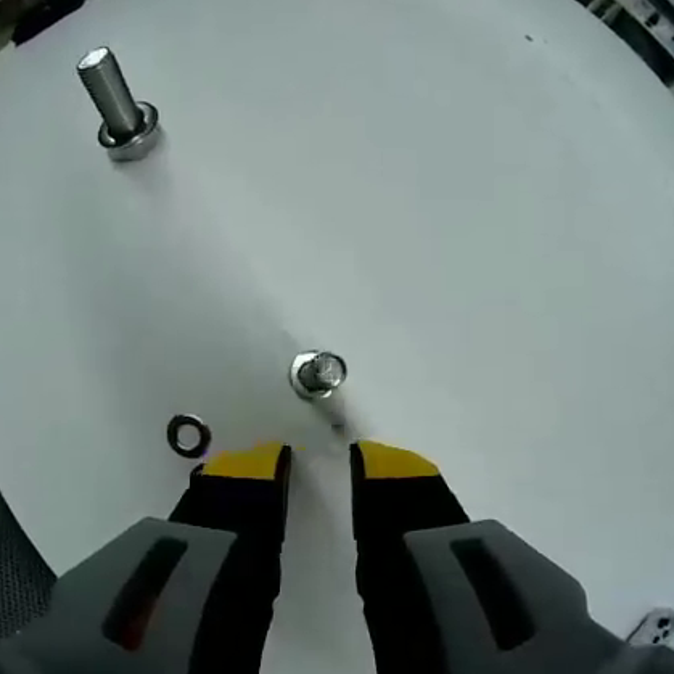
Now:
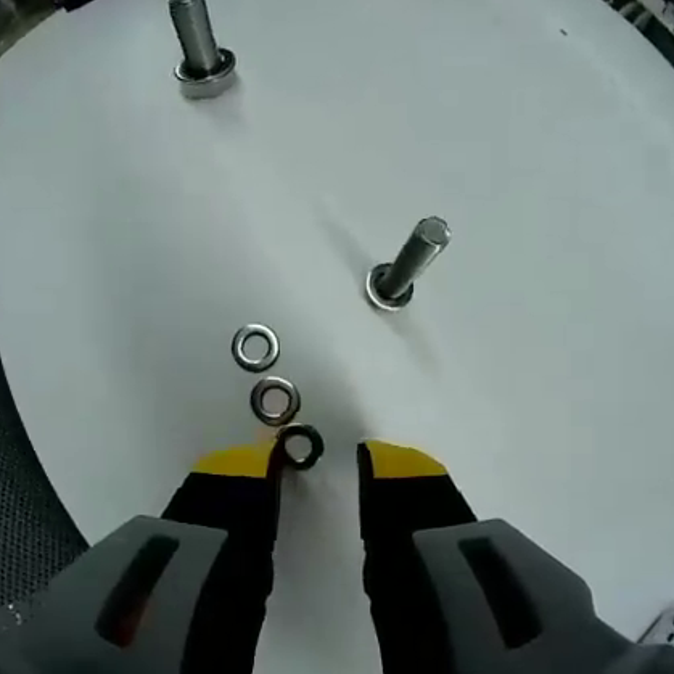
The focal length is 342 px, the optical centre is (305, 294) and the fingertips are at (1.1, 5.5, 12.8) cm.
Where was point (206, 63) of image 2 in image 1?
[128, 124]
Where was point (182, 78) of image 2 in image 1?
[106, 142]
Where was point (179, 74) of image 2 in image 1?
[103, 138]
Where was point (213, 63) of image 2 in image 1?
[135, 123]
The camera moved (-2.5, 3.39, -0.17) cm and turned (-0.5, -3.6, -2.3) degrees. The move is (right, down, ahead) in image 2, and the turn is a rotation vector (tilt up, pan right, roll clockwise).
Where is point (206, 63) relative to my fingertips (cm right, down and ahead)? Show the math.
In image 1: (128, 124)
Lens distortion: too large to triangulate
Estimated depth ≈ 15.2 cm
Right of the camera ≈ -5.5 cm
Down from the camera ≈ -12.8 cm
From the fingertips = (right, down, depth) - fingertips = (-5.5, -12.8, 15.2) - (1.1, 5.5, 12.8) = (-6.6, -18.3, 2.4) cm
Would closing now pinch that exact spot? no
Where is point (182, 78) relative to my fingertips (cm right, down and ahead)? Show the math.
In image 1: (106, 142)
Lens distortion: too large to triangulate
Estimated depth ≈ 15.7 cm
Right of the camera ≈ -7.0 cm
Down from the camera ≈ -12.4 cm
From the fingertips = (right, down, depth) - fingertips = (-7.0, -12.4, 15.7) - (1.1, 5.5, 12.8) = (-8.1, -17.9, 2.9) cm
Would closing now pinch that exact spot? no
